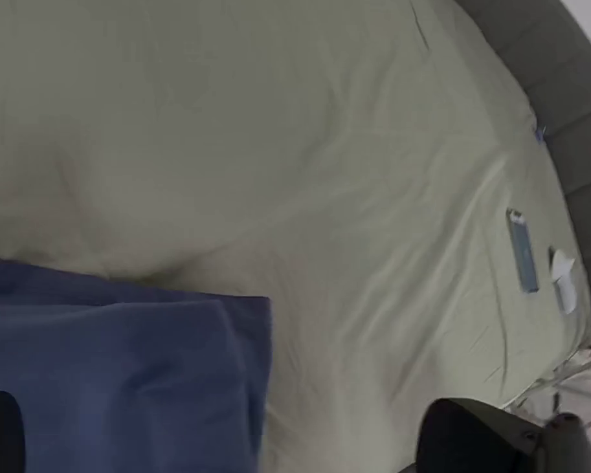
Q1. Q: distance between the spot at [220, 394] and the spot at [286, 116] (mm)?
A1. About 242 mm.

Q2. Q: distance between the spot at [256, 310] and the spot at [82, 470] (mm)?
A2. About 148 mm.

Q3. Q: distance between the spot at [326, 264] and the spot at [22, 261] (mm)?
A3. About 221 mm.

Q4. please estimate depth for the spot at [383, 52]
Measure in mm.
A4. About 496 mm.

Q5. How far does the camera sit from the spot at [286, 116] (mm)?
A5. About 326 mm.

